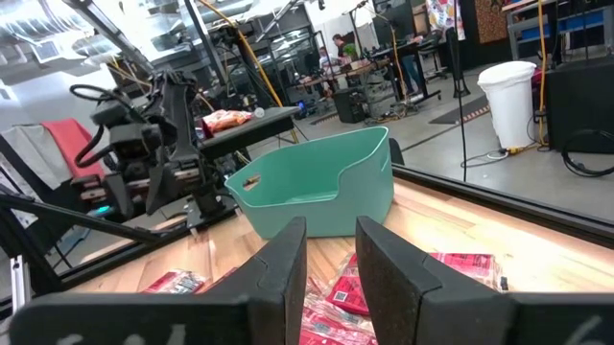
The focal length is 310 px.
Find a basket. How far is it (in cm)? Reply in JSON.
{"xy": [317, 187], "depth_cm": 67.6}
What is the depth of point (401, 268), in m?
0.07
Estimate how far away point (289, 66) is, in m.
4.97
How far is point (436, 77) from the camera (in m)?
4.75
